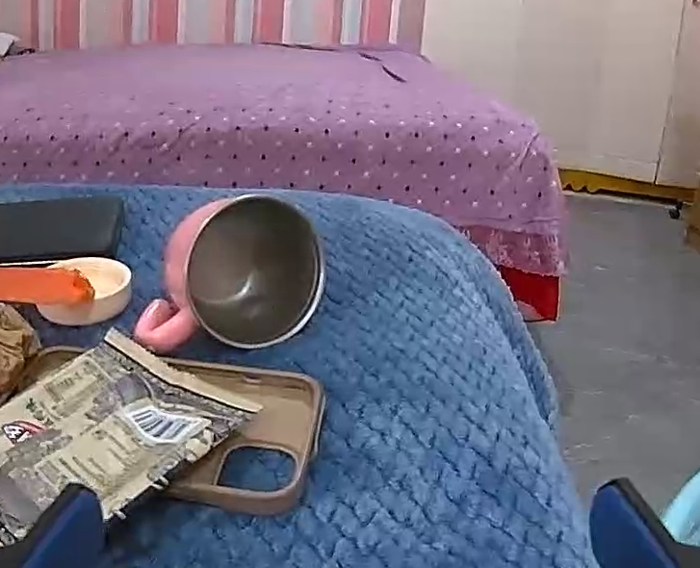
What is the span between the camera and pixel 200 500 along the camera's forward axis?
209 mm

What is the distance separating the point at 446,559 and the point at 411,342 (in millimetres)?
135

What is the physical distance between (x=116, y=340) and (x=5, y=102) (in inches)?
46.37

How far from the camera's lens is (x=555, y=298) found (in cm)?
110.4

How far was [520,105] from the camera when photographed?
2.37 metres

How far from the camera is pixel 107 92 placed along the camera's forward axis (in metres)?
1.18

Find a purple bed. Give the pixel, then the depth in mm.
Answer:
(150,122), 987 mm

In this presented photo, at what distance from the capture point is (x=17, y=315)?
0.837 ft

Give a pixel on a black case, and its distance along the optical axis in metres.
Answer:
(25,228), 0.384 metres

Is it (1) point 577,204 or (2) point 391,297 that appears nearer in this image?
(2) point 391,297

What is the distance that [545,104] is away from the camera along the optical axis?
2.38m

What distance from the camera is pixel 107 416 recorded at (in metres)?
0.23

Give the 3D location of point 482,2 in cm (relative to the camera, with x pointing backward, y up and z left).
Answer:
(-216.8, 114.0, -53.5)

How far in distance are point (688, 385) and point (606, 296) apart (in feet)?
1.44

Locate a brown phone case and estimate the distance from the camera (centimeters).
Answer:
(266,440), 24.0 centimeters

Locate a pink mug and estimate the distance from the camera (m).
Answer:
(246, 281), 0.346 m

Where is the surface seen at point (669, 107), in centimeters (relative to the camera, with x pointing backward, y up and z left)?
(-237.7, 83.0, -147.4)

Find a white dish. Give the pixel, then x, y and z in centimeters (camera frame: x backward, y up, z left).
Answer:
(102, 280), at (-33.1, 0.3, 14.6)

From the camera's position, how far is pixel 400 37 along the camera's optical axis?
2.71m

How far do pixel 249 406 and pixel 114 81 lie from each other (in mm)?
1334

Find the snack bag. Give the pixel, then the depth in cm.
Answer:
[83, 440], 21.3 cm

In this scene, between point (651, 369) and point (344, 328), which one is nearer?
point (344, 328)

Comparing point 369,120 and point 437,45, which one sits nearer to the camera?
point 369,120
